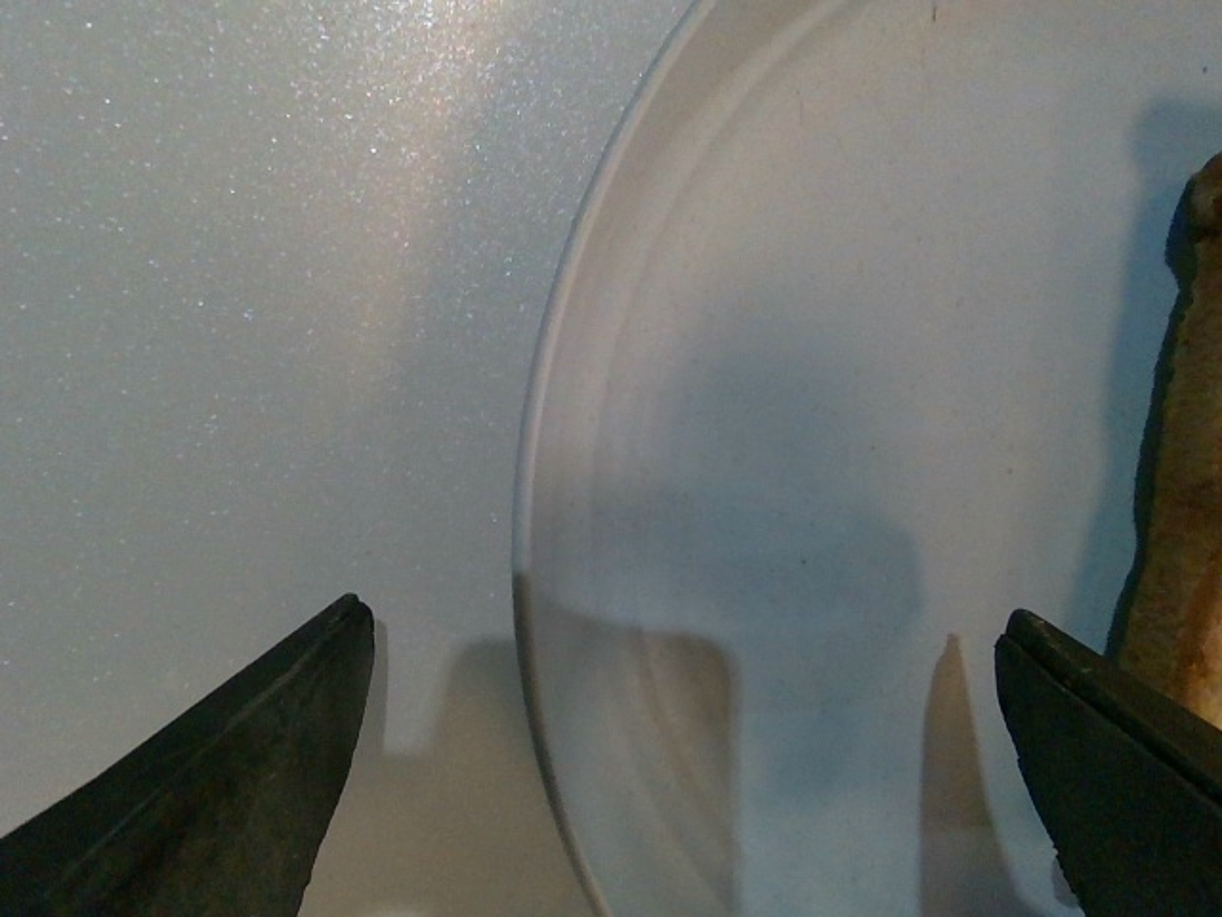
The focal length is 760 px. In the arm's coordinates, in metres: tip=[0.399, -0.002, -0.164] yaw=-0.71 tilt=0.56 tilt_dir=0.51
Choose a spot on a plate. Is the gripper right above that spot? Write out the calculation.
Plate: at (863, 297)
Spot straight below the gripper: (661, 619)
Offset right in the image: about 0.029 m
Offset up in the image: about 0.047 m
Image right, in the arm's axes = (cos(yaw), sin(yaw)) = (cos(-0.71), sin(-0.71)) = (0.758, -0.652)
Image up, in the arm's axes = (-sin(yaw), cos(yaw)) = (0.652, 0.758)
Move = offset right * image right + offset up * image up = 0.029 * (0.758, -0.652) + 0.047 * (0.652, 0.758) = (0.053, 0.017) m
Goal = tip + move = (0.399, -0.002) + (0.053, 0.017) = (0.452, 0.015) m
Distance to move = sqrt(0.053^2 + 0.017^2) = 0.056 m
Lined up (within 0.02 m)? 0.056 >= 0.02, so no
